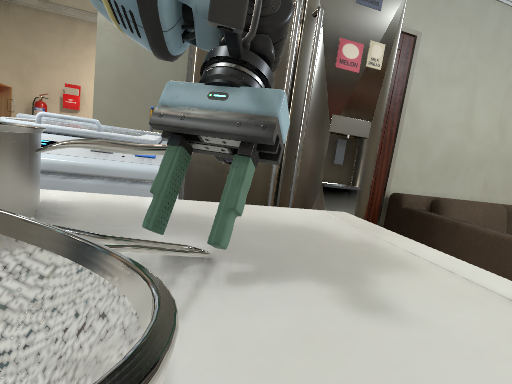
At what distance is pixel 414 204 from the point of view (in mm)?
2213

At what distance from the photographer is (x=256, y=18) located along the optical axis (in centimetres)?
23.7

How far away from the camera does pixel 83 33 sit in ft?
13.144

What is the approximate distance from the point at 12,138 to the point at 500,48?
11.193 feet

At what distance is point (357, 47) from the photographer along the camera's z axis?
1.227 metres

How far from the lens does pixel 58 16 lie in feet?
12.769

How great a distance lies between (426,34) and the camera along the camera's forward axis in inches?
86.85

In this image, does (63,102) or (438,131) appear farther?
(63,102)

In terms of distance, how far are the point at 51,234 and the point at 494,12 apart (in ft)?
11.177

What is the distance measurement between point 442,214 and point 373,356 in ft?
7.992

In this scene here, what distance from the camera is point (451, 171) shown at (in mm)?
2526

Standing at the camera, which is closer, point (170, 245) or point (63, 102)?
point (170, 245)

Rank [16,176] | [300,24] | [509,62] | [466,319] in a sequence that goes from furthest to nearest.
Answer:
[509,62], [300,24], [16,176], [466,319]

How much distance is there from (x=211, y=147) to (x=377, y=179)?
7.585 feet

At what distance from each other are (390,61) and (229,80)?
4.367ft

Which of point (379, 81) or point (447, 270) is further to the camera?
point (379, 81)

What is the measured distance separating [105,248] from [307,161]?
1203 millimetres

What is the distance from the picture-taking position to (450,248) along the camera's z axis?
5.876ft

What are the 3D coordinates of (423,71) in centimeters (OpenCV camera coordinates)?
(133.9, -96.3, 225.8)

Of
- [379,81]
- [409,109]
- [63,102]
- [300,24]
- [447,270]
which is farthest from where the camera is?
[63,102]

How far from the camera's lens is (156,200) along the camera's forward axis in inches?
8.96

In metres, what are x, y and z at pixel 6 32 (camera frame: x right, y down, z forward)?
(-3.325, -2.126, 3.764)

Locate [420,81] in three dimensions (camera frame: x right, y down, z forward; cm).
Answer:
(132.0, -88.7, 226.6)
